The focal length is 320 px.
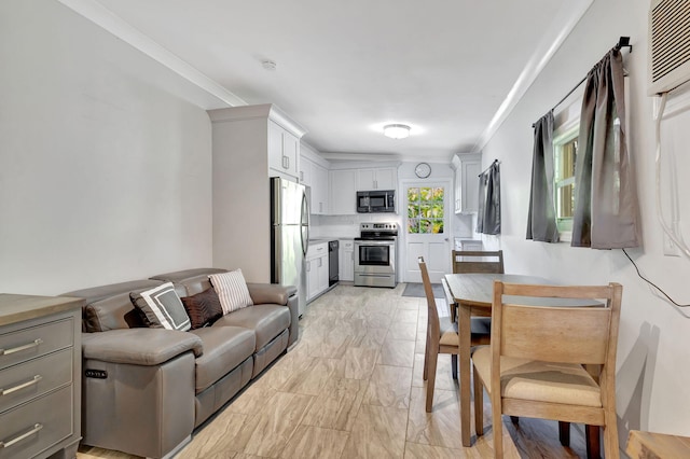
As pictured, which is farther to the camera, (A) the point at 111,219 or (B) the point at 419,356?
(B) the point at 419,356

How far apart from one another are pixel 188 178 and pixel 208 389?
204 centimetres

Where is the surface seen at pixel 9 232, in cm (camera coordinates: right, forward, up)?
(-186, 178, -1)

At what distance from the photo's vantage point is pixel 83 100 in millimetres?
2172

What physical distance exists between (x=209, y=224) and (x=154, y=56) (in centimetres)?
160

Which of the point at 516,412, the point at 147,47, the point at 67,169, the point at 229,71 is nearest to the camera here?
the point at 516,412

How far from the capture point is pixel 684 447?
2.46 ft

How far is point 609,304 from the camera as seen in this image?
1.24 meters

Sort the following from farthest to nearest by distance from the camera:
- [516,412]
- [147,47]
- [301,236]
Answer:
[301,236] → [147,47] → [516,412]

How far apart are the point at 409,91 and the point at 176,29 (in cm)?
221

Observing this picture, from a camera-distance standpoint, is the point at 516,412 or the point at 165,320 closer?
the point at 516,412

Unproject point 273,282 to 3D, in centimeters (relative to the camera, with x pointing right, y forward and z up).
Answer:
(-76, 344, -57)

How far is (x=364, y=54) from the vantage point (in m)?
2.74

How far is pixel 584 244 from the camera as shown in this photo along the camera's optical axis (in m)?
1.81

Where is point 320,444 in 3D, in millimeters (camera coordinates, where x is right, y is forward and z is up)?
(-134, 1787, -1192)

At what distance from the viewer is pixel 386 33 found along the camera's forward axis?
8.04ft

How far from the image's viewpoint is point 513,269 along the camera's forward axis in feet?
11.2

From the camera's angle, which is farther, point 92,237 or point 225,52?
point 225,52

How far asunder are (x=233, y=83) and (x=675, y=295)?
3650 millimetres

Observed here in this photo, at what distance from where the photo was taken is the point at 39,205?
1.92m

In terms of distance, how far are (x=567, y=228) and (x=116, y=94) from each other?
3.45m

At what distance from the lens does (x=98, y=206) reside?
89.6 inches

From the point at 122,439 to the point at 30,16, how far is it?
2.42 metres
